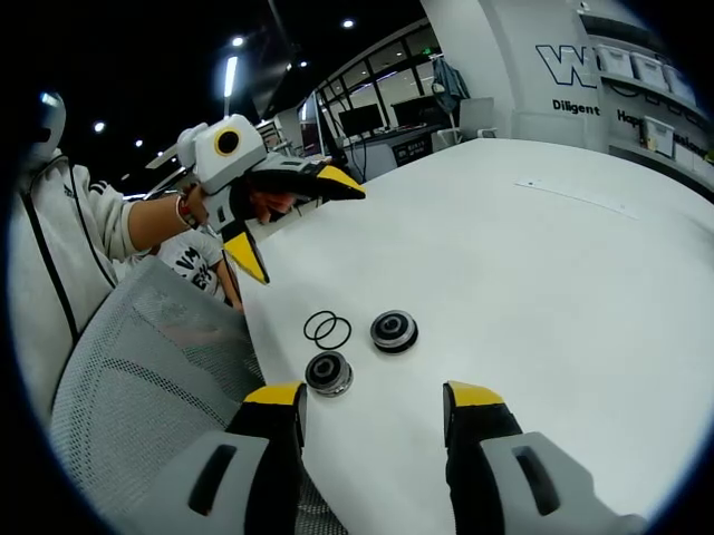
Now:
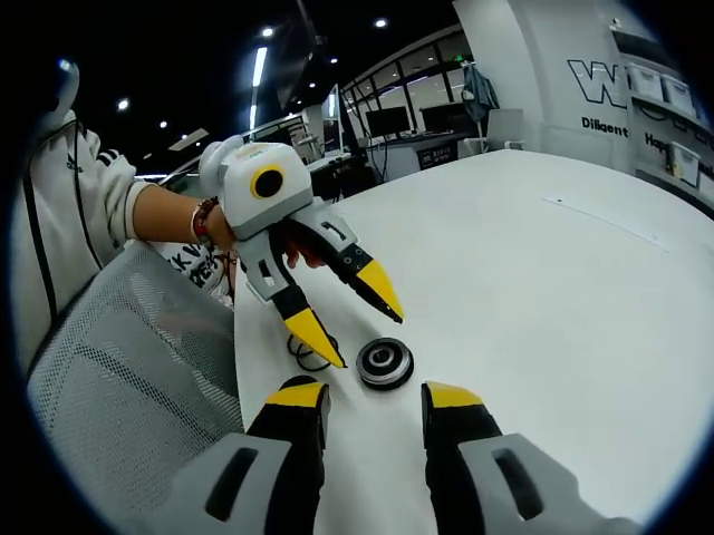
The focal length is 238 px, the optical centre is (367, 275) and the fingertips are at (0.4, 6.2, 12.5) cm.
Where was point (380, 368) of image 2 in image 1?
[390, 334]
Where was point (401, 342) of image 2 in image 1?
[406, 313]
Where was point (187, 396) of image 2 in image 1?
[217, 397]
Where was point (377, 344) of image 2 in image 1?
[385, 317]
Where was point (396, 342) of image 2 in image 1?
[402, 313]
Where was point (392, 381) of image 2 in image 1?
[400, 344]
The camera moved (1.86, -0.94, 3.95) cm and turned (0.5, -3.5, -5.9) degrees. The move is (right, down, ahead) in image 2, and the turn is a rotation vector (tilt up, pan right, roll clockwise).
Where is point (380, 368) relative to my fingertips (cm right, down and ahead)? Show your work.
Same point in image 1: (390, 334)
Lens distortion: too large to triangulate
Estimated depth ≈ 16.2 cm
Right of the camera ≈ 1.0 cm
Down from the camera ≈ 6.7 cm
From the fingertips = (right, down, depth) − fingertips = (1.0, 6.7, 16.2) − (0.4, 6.2, 12.5) = (0.6, 0.5, 3.7) cm
If I closed now, would that point be between the fingertips? no
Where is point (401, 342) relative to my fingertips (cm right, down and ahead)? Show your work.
Same point in image 1: (406, 313)
Lens distortion: too large to triangulate
Estimated depth ≈ 17.6 cm
Right of the camera ≈ 2.6 cm
Down from the camera ≈ 5.2 cm
From the fingertips = (right, down, depth) − fingertips = (2.6, 5.2, 17.6) − (0.4, 6.2, 12.5) = (2.2, -1.0, 5.1) cm
If I closed now, would that point be between the fingertips? no
